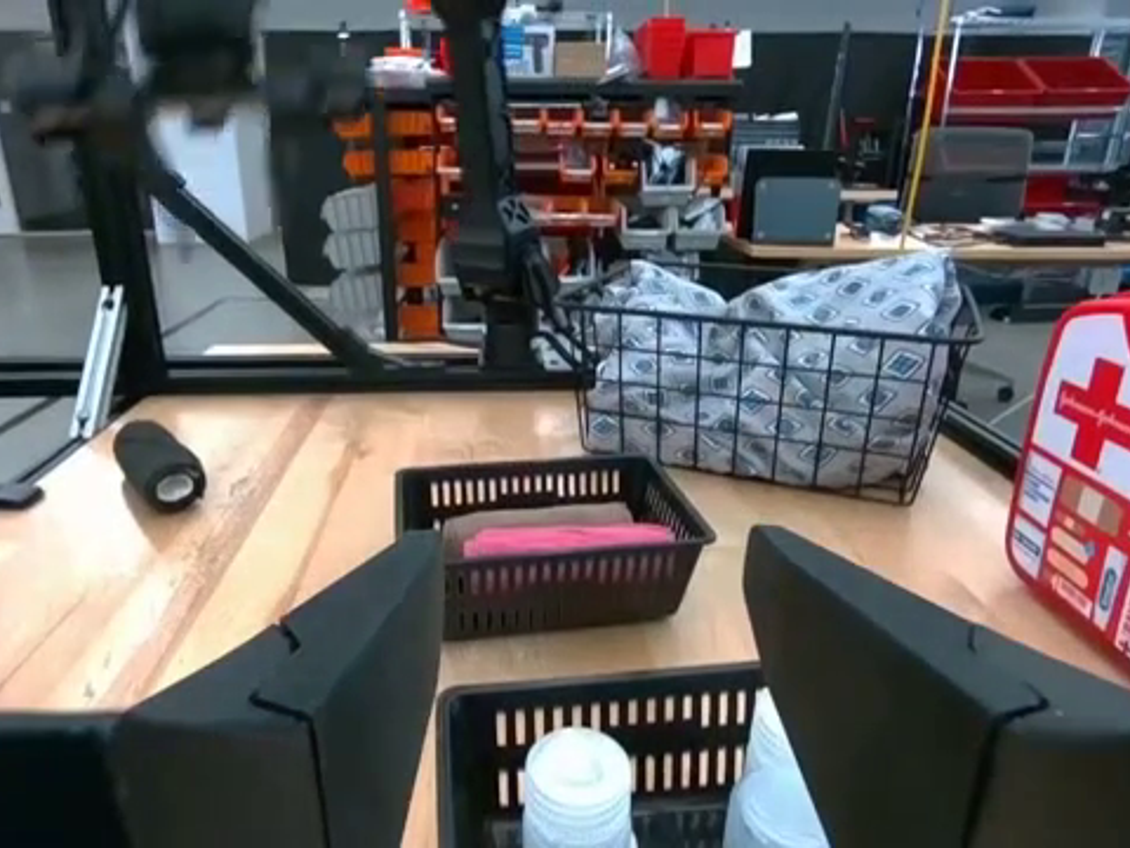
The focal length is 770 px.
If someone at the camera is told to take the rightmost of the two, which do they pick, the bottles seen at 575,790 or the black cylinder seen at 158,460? the bottles
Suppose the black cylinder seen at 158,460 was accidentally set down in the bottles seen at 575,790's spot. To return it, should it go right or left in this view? left
